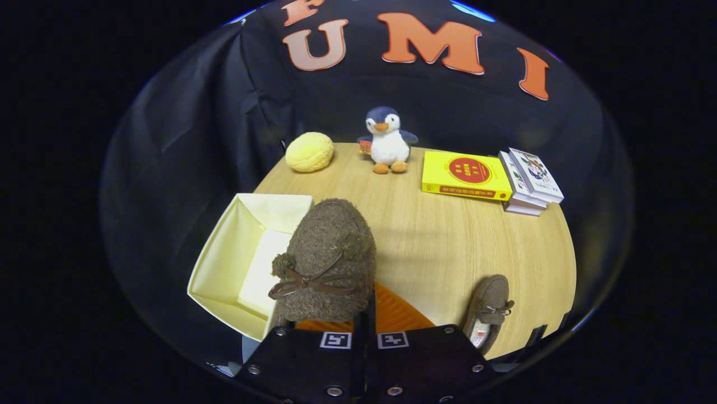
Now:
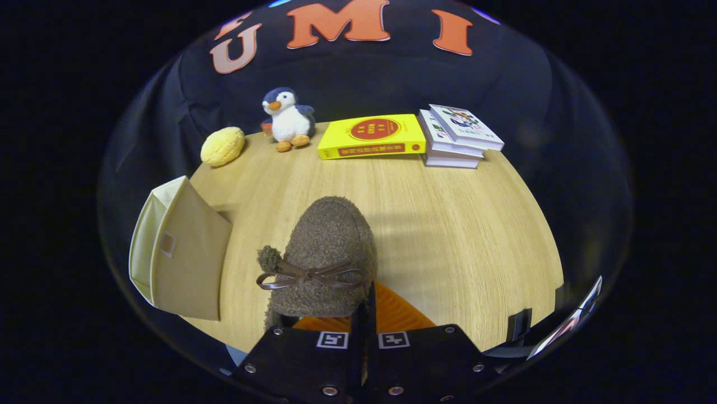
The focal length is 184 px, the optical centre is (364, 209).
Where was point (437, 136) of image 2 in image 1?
[518, 186]
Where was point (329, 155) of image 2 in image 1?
[429, 189]
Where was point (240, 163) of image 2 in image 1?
[331, 175]
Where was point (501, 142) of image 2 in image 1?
[561, 197]
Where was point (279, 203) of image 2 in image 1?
[386, 228]
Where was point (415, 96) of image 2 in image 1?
[497, 136]
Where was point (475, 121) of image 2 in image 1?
[544, 171]
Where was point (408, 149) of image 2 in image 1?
[496, 196]
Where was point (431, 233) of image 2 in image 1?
[504, 270]
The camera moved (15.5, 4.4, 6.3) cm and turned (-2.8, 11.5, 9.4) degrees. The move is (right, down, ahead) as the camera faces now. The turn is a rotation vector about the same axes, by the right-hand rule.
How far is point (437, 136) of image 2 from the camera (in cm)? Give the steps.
In image 1: (518, 186)
Lens distortion: too large to triangulate
Estimated depth: about 40.9 cm
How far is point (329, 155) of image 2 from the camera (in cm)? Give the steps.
In image 1: (429, 189)
Lens distortion: too large to triangulate
Estimated depth: about 43.1 cm
